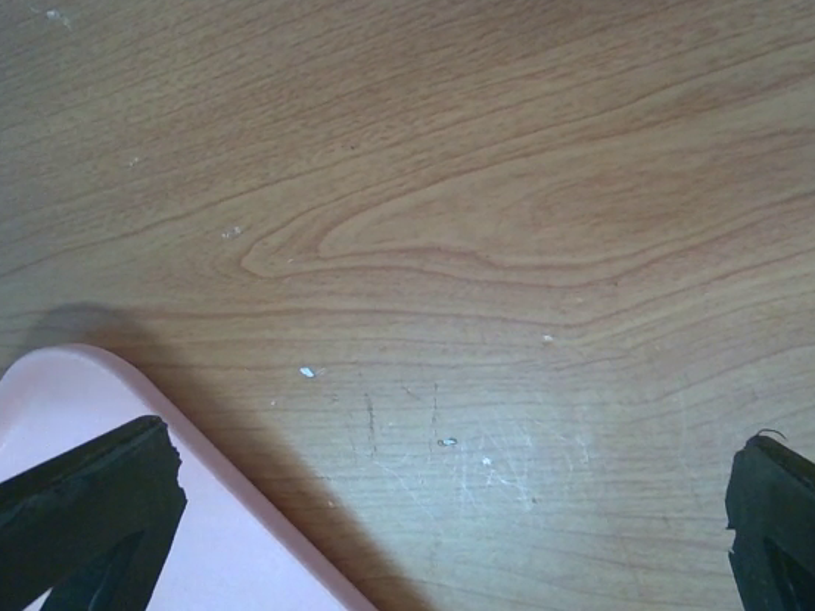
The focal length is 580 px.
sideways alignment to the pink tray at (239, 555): 8 centimetres left.
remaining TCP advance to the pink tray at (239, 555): 6 centimetres.
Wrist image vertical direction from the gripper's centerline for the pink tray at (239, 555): Down.
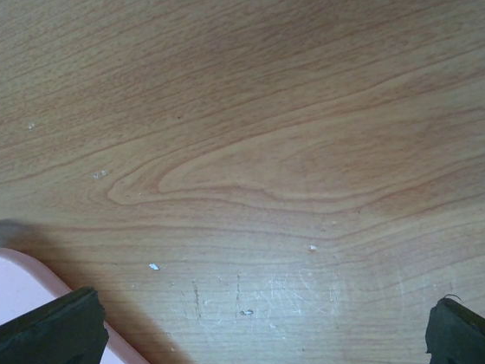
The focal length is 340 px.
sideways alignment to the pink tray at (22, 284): 13 centimetres left.
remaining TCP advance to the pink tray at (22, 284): 6 centimetres.
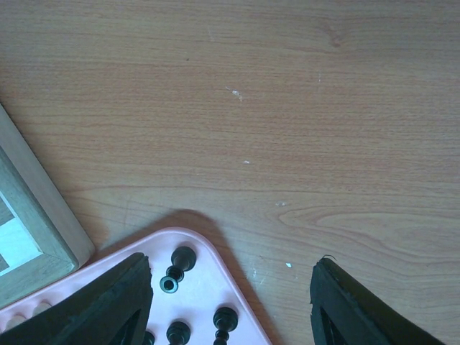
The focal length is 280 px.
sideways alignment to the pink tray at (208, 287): 2 centimetres left.
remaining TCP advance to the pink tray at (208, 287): 9 centimetres.
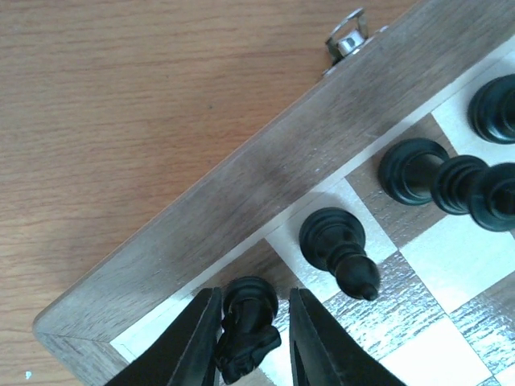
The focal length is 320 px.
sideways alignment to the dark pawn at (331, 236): 2 centimetres right.
